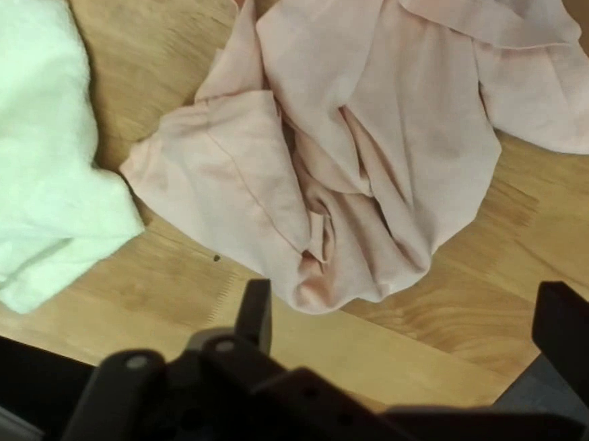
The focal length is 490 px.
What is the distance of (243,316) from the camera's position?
5.13 inches

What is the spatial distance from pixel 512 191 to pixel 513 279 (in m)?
0.081

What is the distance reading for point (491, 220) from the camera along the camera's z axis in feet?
1.209

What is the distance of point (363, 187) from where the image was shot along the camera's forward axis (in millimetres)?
323

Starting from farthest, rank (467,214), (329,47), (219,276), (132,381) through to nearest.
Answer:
(219,276) → (467,214) → (329,47) → (132,381)

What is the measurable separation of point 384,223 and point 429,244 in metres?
0.036

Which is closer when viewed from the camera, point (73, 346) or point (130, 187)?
point (130, 187)

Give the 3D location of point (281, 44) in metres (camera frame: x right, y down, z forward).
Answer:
(-0.007, -0.099, 0.280)

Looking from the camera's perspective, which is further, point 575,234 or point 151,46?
point 575,234

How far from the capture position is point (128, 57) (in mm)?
319

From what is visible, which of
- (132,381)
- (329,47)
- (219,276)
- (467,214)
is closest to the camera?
(132,381)

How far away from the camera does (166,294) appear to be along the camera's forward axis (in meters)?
0.412

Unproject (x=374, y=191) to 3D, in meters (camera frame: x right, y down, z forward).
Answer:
(0.053, -0.019, 0.325)

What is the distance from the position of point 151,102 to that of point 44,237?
129mm

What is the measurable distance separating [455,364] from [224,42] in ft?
1.082

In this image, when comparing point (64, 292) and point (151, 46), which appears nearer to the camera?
point (151, 46)

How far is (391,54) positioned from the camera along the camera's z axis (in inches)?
11.55

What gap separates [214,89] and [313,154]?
7.1 centimetres

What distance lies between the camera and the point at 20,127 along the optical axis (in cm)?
32.0

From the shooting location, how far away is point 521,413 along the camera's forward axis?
0.094 metres

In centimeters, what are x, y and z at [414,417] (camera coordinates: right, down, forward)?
(2.3, 3.7, 9.2)

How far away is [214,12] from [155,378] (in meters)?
0.258

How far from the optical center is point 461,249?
381mm
